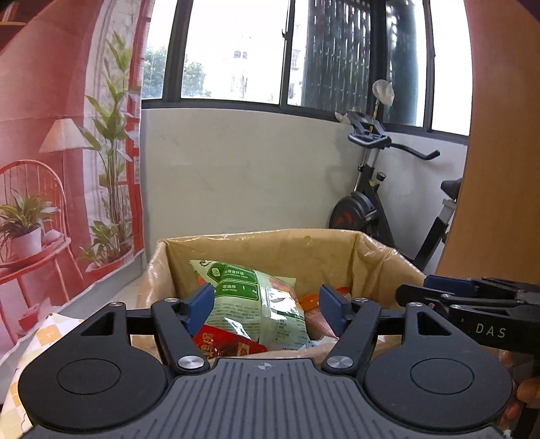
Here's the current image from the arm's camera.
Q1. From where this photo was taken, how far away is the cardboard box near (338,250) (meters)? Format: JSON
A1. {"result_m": 0.364}

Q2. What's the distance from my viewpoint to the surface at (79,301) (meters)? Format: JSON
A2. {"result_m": 0.843}

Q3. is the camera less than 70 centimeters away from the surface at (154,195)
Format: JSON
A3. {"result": false}

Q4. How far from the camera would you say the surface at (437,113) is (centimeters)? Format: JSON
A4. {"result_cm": 114.7}

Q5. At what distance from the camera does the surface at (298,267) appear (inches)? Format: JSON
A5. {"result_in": 13.9}

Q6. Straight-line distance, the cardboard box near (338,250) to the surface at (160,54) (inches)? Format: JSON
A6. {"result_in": 66.1}

